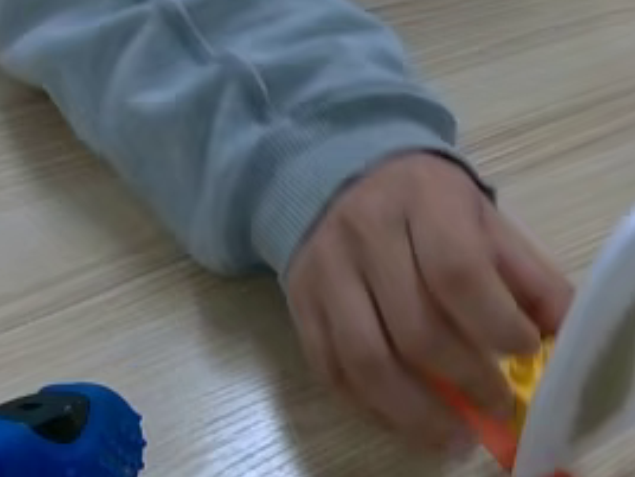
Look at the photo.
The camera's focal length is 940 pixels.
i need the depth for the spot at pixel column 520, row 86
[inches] 21.2 in
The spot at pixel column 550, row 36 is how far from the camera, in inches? 22.9 in
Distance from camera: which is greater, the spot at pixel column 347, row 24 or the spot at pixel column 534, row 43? The spot at pixel column 534, row 43
